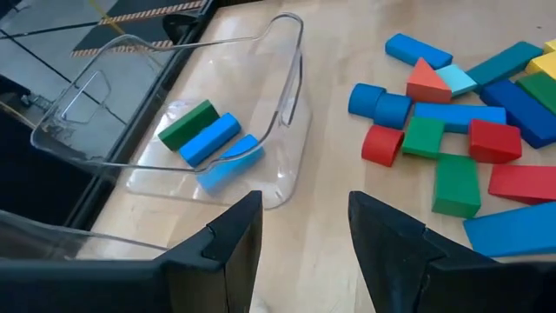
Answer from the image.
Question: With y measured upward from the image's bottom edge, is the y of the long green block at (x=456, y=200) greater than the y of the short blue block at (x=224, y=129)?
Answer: no

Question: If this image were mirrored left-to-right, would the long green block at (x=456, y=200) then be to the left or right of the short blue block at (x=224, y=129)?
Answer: left

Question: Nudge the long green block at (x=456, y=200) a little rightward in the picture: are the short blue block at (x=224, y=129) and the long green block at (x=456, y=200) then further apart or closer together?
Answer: further apart

